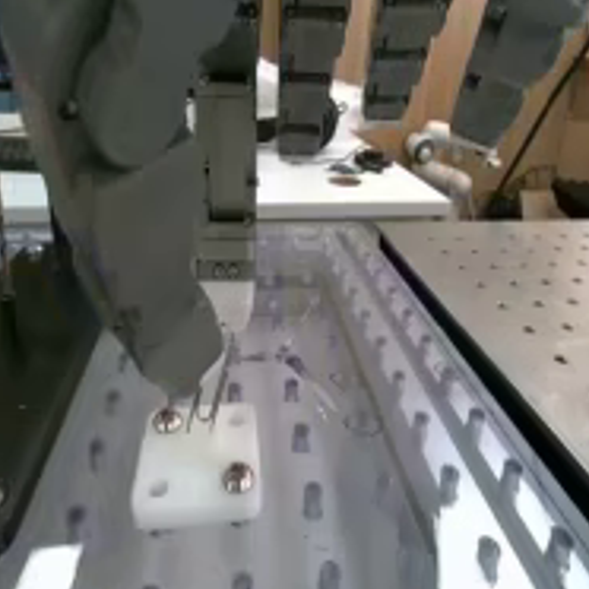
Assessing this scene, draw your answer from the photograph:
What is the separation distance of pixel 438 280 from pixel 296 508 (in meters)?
0.180

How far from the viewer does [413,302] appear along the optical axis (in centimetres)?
25.1

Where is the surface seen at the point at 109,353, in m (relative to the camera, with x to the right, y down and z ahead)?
(-0.085, 0.020, 0.199)

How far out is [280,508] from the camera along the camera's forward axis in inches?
5.48

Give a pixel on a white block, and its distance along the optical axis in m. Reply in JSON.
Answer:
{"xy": [197, 463], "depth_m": 0.141}

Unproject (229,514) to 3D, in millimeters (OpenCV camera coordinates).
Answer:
(-20, 50, 132)

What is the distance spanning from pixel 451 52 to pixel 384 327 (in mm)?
2590

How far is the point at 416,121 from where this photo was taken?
249.2 cm

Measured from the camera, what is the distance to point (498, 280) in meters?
0.286

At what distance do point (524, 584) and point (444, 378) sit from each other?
8.0 centimetres

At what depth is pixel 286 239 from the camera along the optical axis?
12.87 inches

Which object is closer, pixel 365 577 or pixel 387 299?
pixel 365 577

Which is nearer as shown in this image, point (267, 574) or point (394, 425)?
point (267, 574)

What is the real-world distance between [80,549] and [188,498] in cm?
3.1

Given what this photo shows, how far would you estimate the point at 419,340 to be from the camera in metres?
0.220

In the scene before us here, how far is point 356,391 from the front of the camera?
18.8 centimetres

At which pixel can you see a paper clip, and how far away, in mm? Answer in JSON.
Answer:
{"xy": [220, 394], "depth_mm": 171}

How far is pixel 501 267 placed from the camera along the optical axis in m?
0.302

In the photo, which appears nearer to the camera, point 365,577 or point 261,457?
point 365,577
